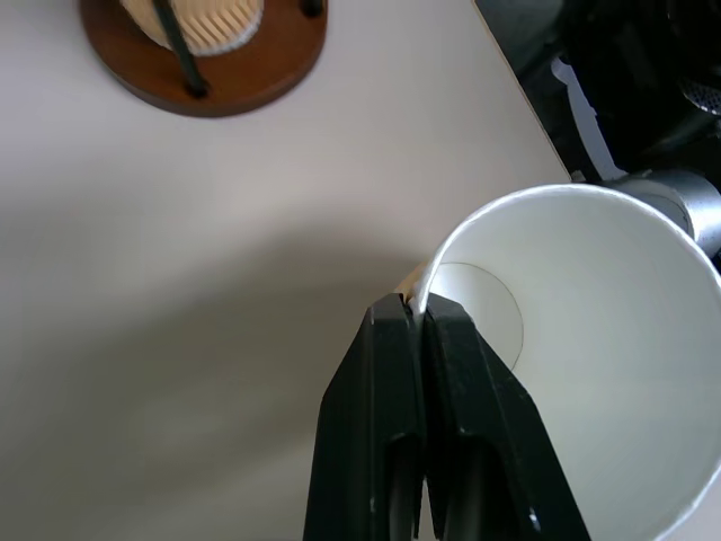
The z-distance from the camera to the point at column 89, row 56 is 18.7 cm.
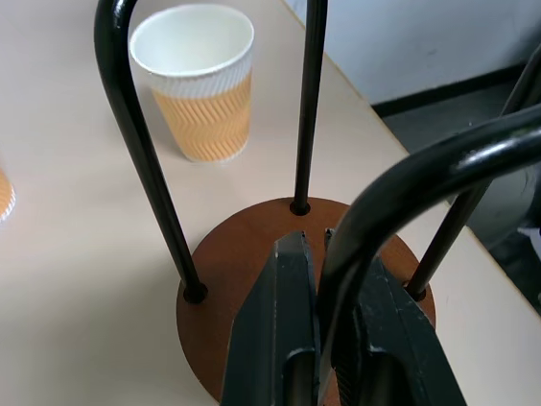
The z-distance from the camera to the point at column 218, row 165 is 27.7 cm.
